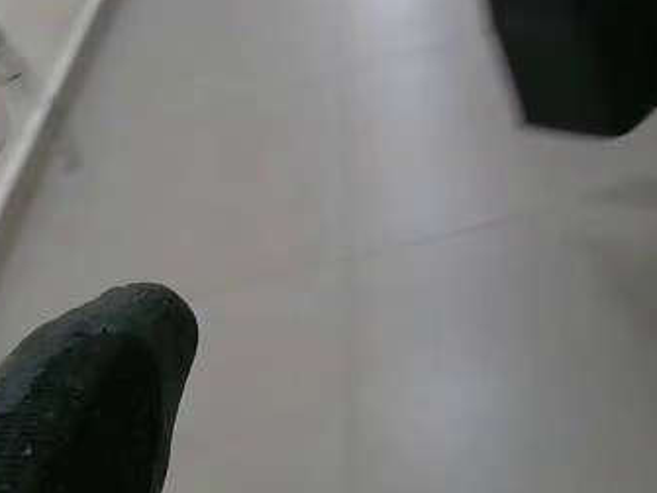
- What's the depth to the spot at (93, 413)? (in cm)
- The spot at (93, 413) sits about 7.5 centimetres away.
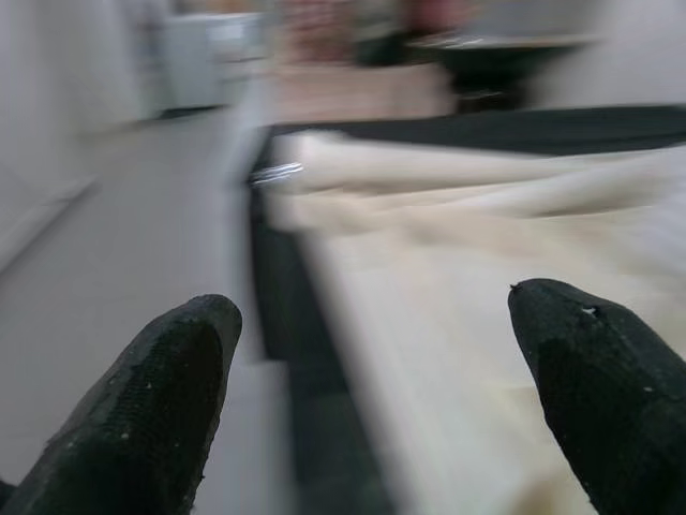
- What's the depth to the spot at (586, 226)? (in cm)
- The spot at (586, 226) sits about 38.1 centimetres away.
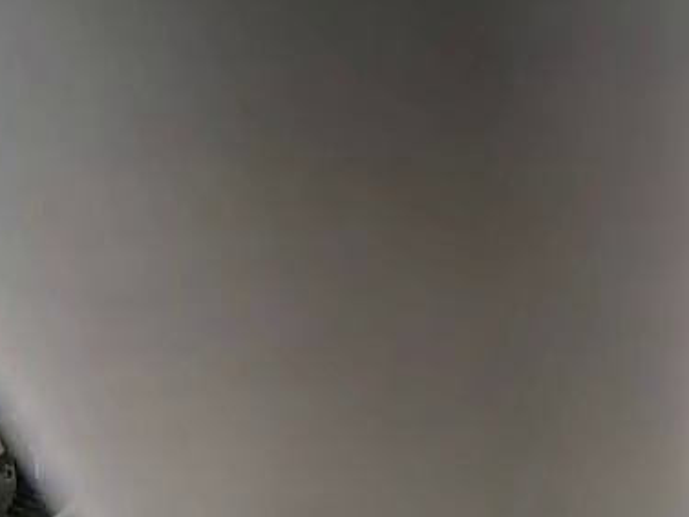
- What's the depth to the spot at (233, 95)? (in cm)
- The spot at (233, 95) sits about 4.2 centimetres away.
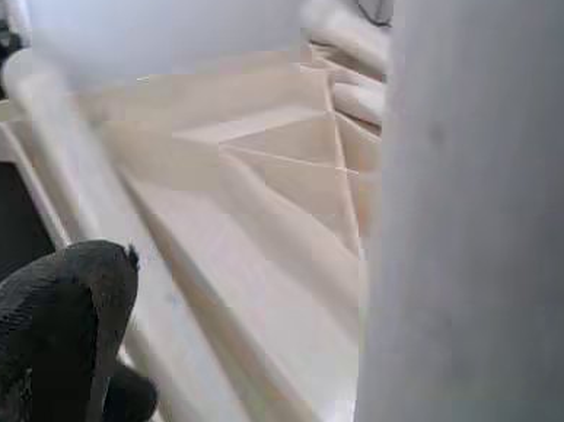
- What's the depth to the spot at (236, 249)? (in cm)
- The spot at (236, 249) sits about 31.6 centimetres away.
